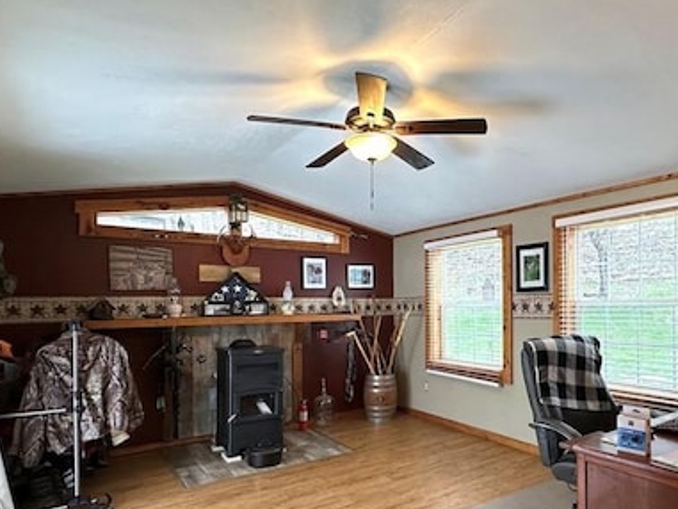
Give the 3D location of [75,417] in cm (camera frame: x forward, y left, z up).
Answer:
(350, 168, -109)

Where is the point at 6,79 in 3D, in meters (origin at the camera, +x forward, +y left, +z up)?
(2.54, 1.40, 0.73)

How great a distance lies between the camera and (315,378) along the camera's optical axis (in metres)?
5.43

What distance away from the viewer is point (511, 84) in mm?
2450

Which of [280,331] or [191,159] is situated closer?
[191,159]

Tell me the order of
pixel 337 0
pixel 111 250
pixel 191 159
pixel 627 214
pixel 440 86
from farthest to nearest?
pixel 111 250, pixel 191 159, pixel 627 214, pixel 440 86, pixel 337 0

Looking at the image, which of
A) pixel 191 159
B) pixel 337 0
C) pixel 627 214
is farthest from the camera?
pixel 191 159

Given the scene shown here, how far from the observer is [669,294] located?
2.97 m

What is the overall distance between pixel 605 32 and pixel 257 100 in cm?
179

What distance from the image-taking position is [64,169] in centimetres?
403

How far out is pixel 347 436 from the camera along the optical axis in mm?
4718

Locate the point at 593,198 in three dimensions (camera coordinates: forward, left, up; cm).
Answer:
(354, -195, 43)

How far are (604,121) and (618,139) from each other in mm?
240

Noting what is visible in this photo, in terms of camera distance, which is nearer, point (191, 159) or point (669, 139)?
point (669, 139)

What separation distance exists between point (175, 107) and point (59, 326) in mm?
2491

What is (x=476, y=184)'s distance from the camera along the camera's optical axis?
12.8ft

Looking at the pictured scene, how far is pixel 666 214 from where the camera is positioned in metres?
3.03

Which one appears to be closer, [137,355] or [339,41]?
[339,41]

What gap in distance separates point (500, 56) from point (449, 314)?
328cm

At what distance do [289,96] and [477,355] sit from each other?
10.1 feet

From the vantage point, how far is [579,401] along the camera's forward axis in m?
2.61

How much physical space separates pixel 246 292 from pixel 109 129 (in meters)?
2.11

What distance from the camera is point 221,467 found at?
13.4ft
